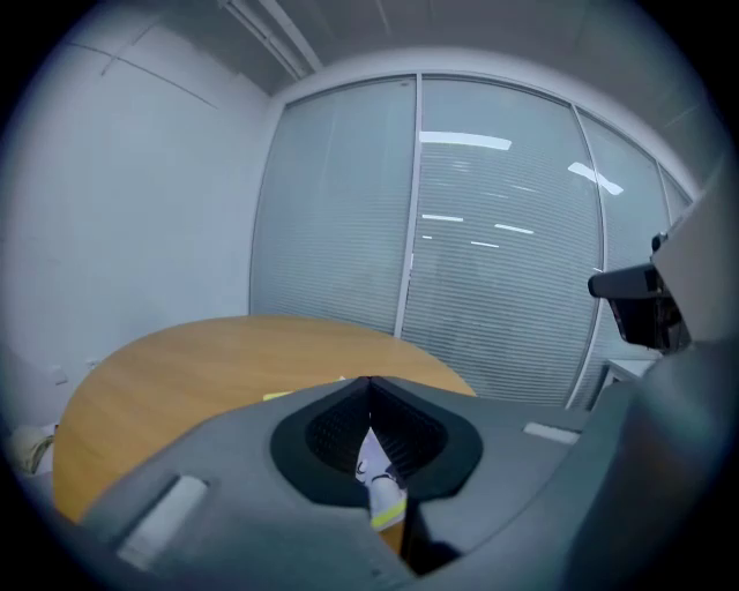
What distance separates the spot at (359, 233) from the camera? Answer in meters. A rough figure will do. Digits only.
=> 0.88
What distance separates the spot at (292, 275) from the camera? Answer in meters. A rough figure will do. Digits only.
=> 1.03
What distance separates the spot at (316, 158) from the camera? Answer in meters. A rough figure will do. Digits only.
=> 0.93
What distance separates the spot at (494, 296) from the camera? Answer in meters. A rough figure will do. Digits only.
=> 0.71
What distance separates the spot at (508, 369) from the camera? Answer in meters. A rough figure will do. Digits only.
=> 0.69
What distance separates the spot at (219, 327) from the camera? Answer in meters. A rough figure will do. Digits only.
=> 0.55
